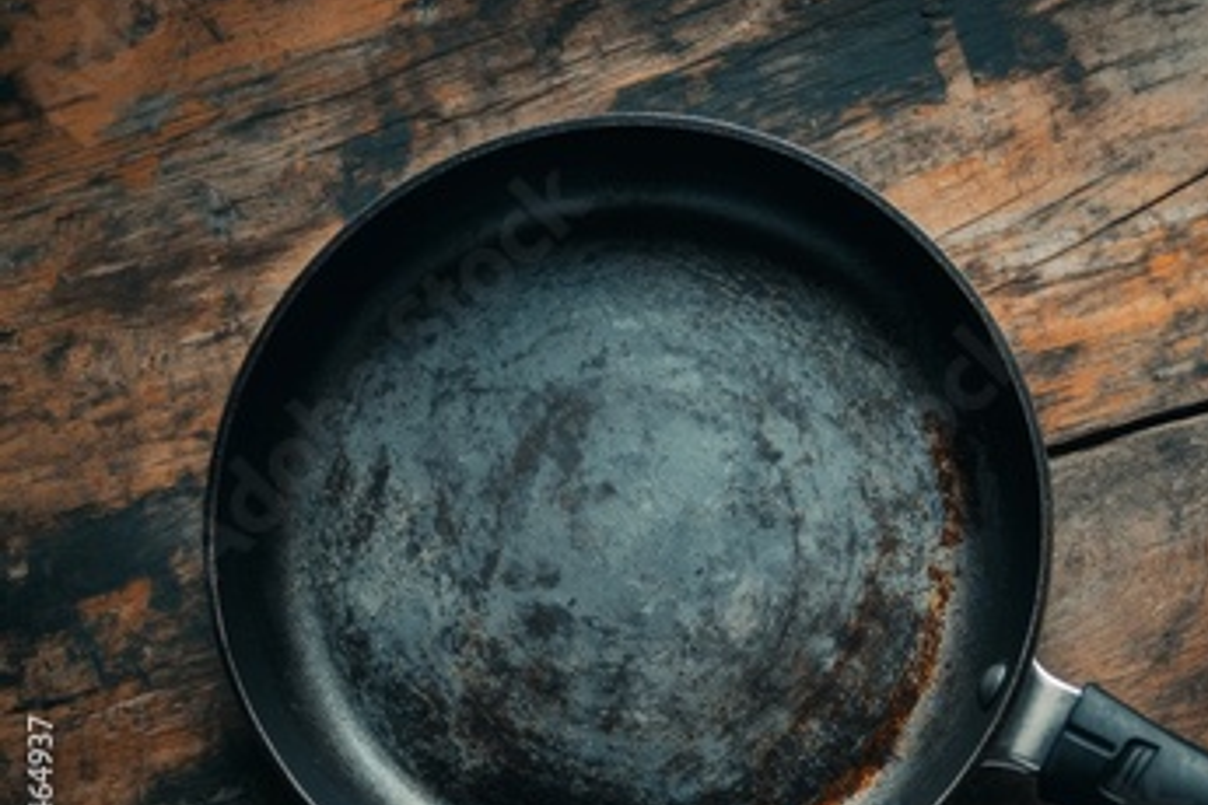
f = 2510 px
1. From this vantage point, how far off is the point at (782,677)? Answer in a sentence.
Relative to the camera, the point at (782,677) sits at a depth of 0.820 metres.
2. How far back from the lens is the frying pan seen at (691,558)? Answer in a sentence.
The range from the camera to the frying pan seen at (691,558) is 0.818 metres.
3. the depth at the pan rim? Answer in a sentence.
The depth of the pan rim is 0.772 metres.
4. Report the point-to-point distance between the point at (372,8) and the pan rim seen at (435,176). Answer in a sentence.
Going straight from the point at (372,8) to the pan rim seen at (435,176) covers 0.088 metres.
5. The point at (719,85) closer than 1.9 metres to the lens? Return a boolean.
true
